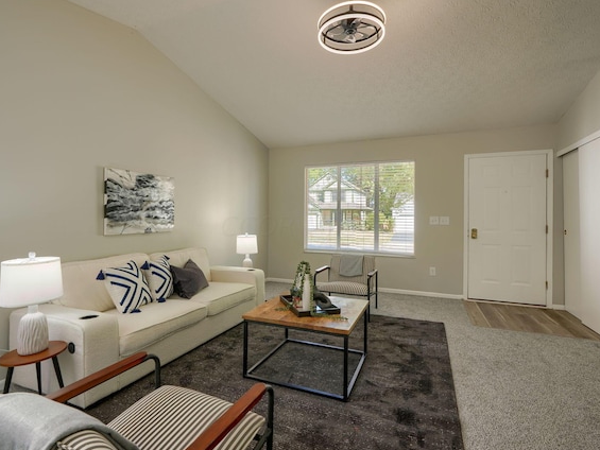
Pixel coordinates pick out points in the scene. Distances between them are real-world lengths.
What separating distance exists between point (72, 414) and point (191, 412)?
70 cm

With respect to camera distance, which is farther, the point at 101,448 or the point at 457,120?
the point at 457,120

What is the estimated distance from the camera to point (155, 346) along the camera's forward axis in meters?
2.44

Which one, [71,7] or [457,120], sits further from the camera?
[457,120]

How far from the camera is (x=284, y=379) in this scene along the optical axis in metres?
2.41

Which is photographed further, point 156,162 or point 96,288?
point 156,162

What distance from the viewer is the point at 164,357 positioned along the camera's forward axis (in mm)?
2534

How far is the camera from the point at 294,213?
5696 millimetres

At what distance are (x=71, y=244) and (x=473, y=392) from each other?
333 cm

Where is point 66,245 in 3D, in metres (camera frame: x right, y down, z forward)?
(-1.97, 0.17, 2.64)

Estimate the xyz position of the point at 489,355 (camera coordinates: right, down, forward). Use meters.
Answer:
(1.66, 1.14, 2.89)

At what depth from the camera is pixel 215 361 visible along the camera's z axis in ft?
8.79

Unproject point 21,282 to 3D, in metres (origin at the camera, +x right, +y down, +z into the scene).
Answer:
(-1.61, 0.34, 1.81)

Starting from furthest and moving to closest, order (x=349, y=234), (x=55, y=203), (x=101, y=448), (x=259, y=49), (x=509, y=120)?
(x=349, y=234)
(x=509, y=120)
(x=259, y=49)
(x=55, y=203)
(x=101, y=448)

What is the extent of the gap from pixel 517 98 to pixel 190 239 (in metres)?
4.24

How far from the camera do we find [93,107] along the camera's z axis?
2842 mm

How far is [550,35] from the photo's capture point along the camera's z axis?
114 inches

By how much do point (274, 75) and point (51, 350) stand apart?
3.35 meters

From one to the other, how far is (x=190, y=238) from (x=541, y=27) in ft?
13.4

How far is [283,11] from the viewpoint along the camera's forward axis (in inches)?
113

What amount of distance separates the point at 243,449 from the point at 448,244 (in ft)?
14.1

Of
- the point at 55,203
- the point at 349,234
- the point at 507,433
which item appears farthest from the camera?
the point at 349,234

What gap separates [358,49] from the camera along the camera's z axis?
271 cm
